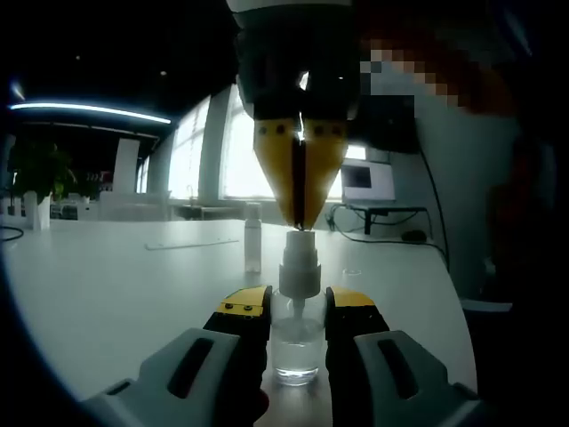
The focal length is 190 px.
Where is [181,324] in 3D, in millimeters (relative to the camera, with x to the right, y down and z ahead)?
(-104, 114, 132)

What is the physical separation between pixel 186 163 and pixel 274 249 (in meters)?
3.38

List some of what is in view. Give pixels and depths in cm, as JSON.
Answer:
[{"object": "cover", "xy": [253, 212], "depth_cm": 31.3}, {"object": "pump bottle", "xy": [297, 334], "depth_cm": 8.2}]

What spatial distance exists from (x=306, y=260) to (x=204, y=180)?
2.77 metres

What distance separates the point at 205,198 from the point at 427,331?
2729 millimetres

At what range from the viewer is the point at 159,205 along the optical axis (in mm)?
951

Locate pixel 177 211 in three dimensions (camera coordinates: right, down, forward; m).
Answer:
(-1.558, 0.081, 2.278)

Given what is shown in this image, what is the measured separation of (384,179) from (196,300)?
1.06m

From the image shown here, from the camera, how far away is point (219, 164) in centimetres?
232.6

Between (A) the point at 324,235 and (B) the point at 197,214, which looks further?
(B) the point at 197,214

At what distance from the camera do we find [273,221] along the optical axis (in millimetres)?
1701

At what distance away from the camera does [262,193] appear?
6.047ft

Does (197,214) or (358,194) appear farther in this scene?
(197,214)

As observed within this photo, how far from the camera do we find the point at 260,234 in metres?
0.31

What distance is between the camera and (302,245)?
0.294ft

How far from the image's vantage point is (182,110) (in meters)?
3.29

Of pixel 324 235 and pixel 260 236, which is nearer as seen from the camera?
pixel 260 236

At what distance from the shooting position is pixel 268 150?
0.09 meters
